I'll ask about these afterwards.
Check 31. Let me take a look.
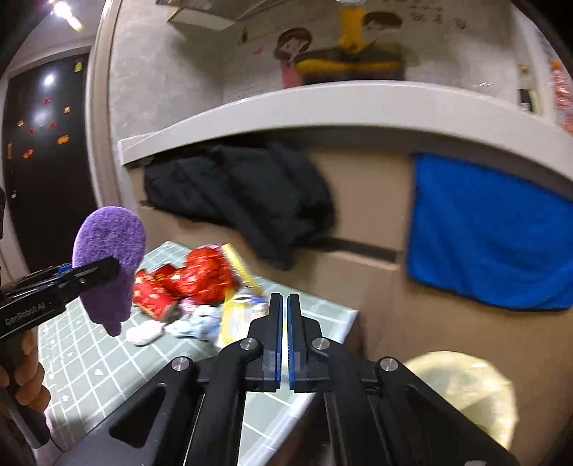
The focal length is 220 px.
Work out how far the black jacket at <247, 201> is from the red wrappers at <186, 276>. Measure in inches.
6.6 inches

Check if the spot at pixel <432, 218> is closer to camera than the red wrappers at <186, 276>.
yes

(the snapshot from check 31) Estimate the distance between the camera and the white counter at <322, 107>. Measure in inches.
8.8 inches

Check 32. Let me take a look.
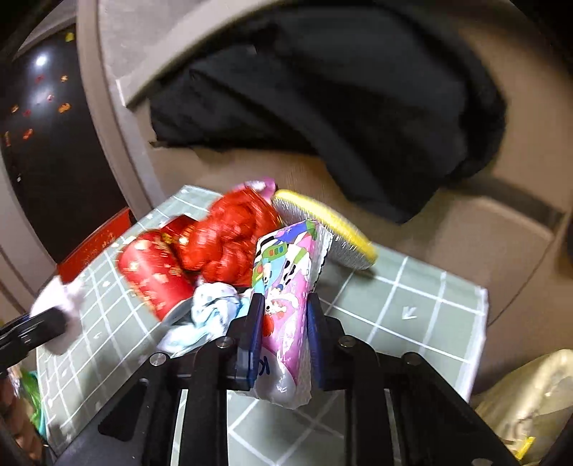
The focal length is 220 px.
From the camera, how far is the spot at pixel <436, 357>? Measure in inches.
5.4 inches

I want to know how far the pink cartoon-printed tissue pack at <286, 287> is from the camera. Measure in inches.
4.4 inches

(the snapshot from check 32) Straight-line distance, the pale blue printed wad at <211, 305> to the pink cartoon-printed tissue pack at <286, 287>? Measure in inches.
4.0 inches

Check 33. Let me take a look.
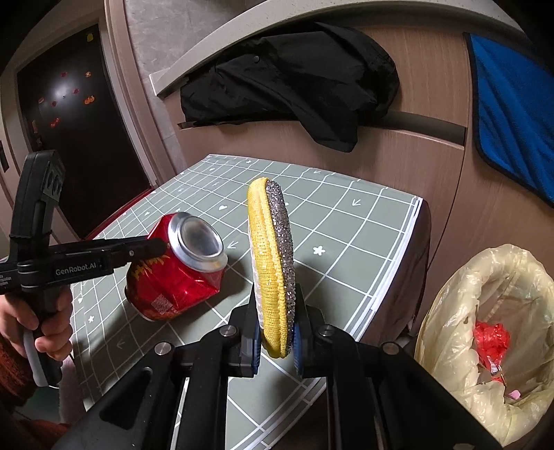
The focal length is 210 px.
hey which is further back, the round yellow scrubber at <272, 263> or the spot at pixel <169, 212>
the spot at pixel <169, 212>

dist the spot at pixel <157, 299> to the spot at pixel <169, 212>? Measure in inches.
10.3 inches

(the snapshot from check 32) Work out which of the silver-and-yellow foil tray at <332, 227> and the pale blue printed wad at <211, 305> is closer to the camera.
the silver-and-yellow foil tray

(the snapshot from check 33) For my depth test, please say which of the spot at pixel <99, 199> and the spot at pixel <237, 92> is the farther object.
the spot at pixel <99, 199>

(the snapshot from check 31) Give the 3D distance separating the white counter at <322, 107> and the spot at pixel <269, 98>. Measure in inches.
3.2 inches

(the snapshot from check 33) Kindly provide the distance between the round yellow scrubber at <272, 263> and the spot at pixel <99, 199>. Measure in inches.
92.9 inches

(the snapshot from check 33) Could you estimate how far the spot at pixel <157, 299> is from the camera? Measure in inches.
6.8 inches

